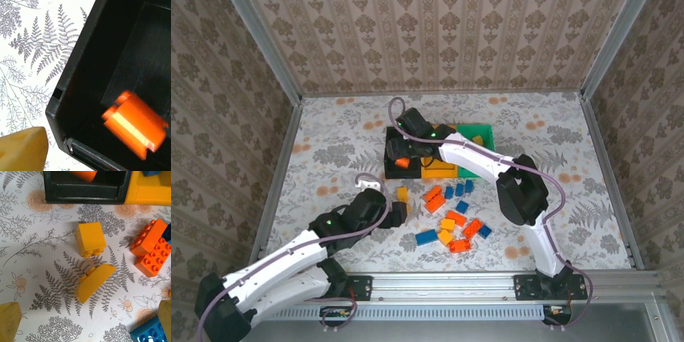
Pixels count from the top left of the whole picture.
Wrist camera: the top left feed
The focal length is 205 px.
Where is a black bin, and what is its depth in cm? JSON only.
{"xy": [84, 53], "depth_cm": 14.9}
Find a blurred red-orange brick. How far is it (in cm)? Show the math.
Location: (135, 124)
Opposite edges: (121, 141), (151, 108)
Span in pixels = √((151 - 121)² + (141 - 108)²) = 45 px
Real span ≈ 3.4 cm
Distance from the camera = focal length · real span / span in pixels = 205 · 3.4 / 45 = 15.5 cm
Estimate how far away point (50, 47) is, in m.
0.250
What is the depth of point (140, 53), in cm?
21.2
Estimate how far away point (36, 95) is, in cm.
24.3
